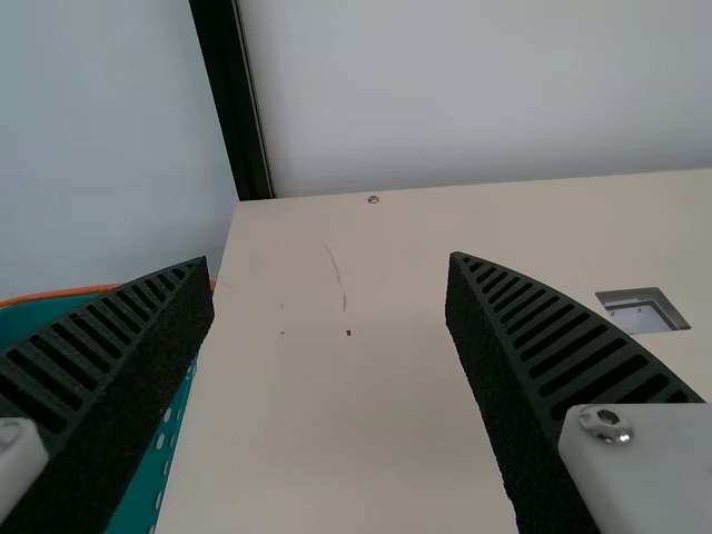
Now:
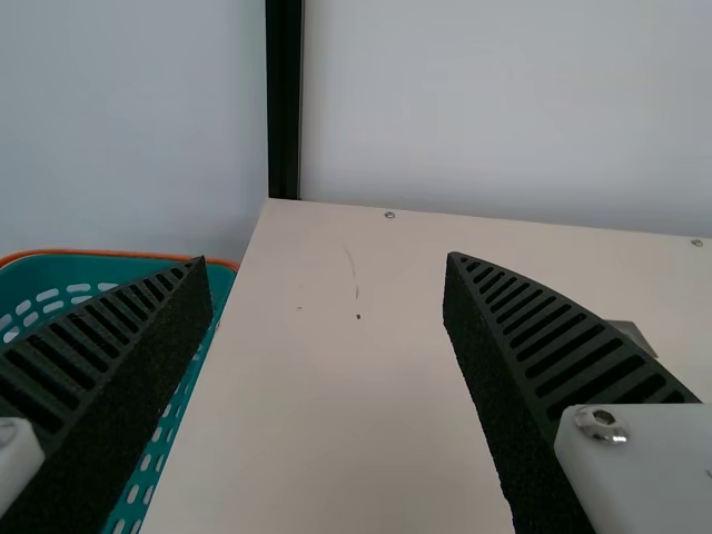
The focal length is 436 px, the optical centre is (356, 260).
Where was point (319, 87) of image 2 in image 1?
[271, 69]
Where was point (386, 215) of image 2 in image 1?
[369, 200]
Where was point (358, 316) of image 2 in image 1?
[348, 330]
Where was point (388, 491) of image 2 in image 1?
out of view
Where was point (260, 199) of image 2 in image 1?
[231, 204]
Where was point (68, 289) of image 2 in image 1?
hidden
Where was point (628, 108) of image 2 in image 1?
[627, 34]
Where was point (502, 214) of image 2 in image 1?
[498, 175]
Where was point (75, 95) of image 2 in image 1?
[3, 122]
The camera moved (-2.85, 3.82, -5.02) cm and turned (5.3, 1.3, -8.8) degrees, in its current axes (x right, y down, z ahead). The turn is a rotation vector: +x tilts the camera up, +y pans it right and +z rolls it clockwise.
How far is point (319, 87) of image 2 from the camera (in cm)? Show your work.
Same point in image 1: (271, 69)
Lens distortion: small
Corrected for the turn = (271, 69) rotated by (-5.3, -1.3, 8.8) degrees = (290, 104)
Parallax in x = 290 - 319 = -29 px
Pixels from centre = 290 - 356 = -66 px
Depth = (focal length · move right - pixels from centre · move ahead) / parallax = (436 · (-2.85) - (-66) · (-5.02)) / (-29) = (-1242.6 - 331.32) / (-29) = -1573.92 / (-29) = 54.3 cm
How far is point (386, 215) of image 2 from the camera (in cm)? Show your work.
Same point in image 1: (369, 200)
Lens distortion: small
Corrected for the turn = (369, 200) rotated by (-5.3, -1.3, 8.8) degrees = (365, 242)
Parallax in y = 242 - 215 = 27 px
Pixels from centre = 242 - 260 = -18 px
Depth = (focal length · move down - pixels from centre · move ahead) / parallax = (436 · 3.82 - (-18) · (-5.02)) / 27 = (1665.52 - 90.36) / 27 = 1575.16 / 27 = 58.3 cm
